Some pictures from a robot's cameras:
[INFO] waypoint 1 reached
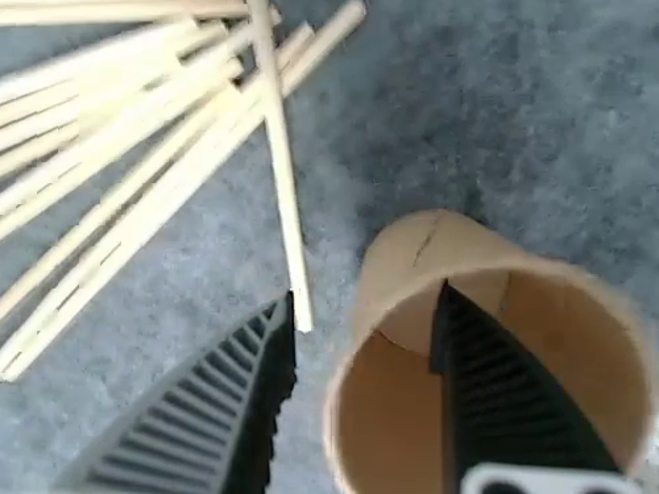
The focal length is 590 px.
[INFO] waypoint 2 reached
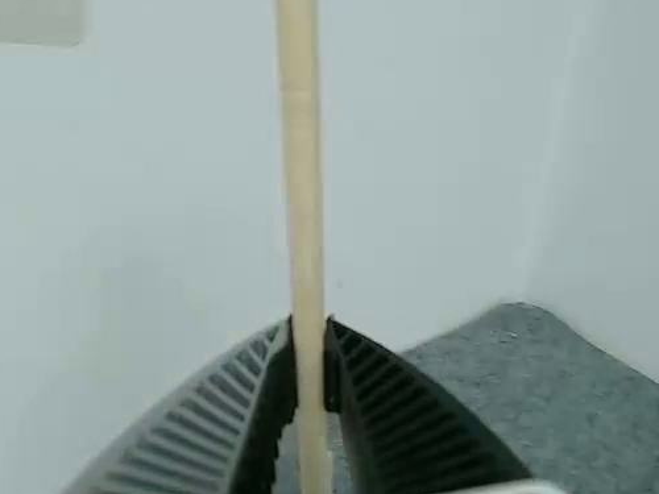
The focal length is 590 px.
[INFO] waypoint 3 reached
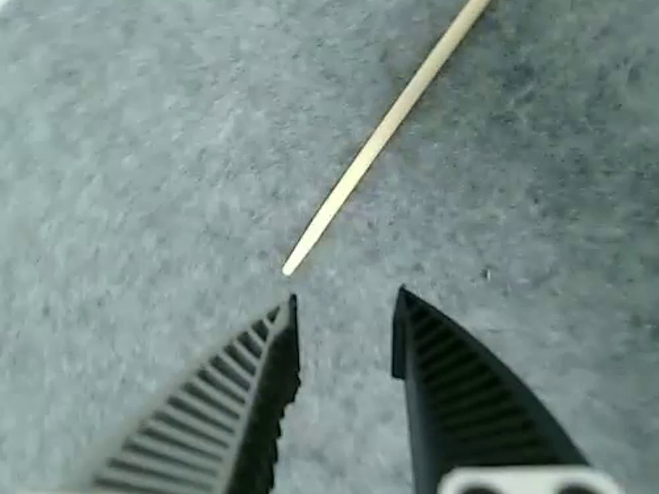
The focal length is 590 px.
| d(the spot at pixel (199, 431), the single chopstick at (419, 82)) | 16.2 cm |
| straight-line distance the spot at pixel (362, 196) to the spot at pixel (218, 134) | 6.9 cm |
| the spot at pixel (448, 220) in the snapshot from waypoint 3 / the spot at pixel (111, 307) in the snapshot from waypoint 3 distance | 15.1 cm |
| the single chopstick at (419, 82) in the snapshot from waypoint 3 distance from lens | 21.6 cm |
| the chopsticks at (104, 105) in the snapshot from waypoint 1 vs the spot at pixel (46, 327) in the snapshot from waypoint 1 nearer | The chopsticks at (104, 105) in the snapshot from waypoint 1 |
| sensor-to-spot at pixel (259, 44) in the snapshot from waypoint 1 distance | 18.5 cm |
